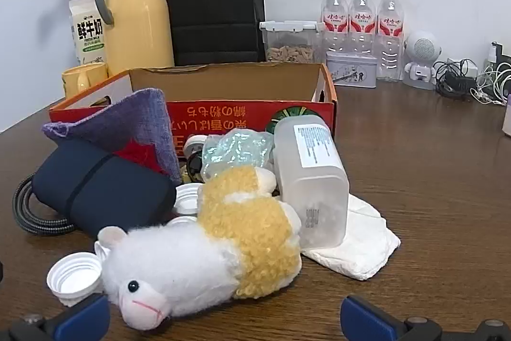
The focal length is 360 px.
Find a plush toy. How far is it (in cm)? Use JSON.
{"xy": [240, 250], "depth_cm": 18.7}
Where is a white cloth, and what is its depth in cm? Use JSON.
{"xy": [367, 246], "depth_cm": 23.6}
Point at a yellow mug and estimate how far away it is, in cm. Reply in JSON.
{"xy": [78, 78], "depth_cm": 61.3}
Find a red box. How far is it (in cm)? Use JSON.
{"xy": [200, 87], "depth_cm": 56.4}
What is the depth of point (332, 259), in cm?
23.3
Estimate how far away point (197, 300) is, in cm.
19.1
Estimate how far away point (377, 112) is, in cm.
52.2
